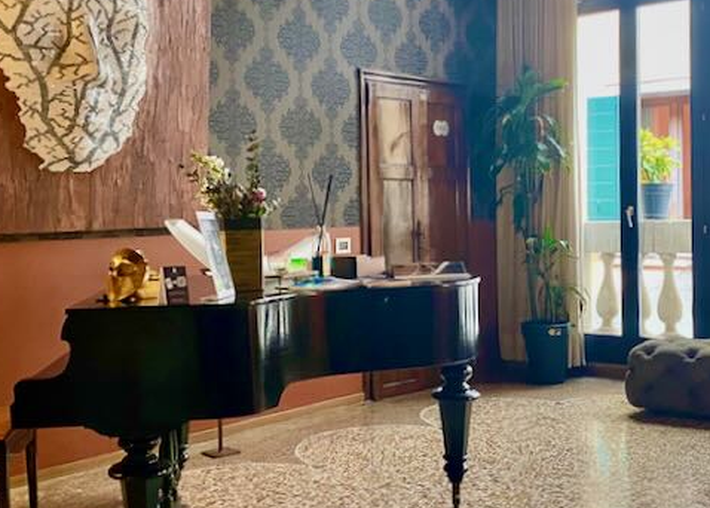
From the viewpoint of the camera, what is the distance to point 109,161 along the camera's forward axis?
4527 mm

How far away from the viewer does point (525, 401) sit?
595 cm

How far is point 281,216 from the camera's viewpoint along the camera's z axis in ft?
18.1

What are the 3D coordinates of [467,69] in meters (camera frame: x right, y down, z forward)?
(0.82, -1.35, 6.91)

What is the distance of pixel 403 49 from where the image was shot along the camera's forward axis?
6339 mm

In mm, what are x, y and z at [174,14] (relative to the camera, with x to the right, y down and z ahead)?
(-925, -1228, 4796)

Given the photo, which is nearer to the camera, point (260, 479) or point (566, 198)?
point (260, 479)

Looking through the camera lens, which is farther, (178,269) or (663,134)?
(663,134)

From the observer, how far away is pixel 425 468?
4.41m

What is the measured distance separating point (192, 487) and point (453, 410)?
1201mm

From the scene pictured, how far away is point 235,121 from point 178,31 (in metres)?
0.61

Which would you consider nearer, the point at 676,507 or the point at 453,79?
the point at 676,507

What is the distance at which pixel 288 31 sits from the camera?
5.51 metres

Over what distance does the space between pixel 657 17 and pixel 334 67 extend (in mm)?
2322

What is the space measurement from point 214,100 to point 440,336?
2267mm

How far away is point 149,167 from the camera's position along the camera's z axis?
15.4ft

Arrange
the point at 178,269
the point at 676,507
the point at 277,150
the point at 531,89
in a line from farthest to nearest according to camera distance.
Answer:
the point at 531,89 → the point at 277,150 → the point at 676,507 → the point at 178,269

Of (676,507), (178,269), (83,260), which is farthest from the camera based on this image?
(83,260)

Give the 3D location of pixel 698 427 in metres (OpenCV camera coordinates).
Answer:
(1.83, 0.92, 5.19)

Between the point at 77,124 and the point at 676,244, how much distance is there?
4048 millimetres

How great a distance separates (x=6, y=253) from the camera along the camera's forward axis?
4190 millimetres

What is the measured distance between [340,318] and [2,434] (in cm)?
120

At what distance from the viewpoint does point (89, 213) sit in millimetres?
4465
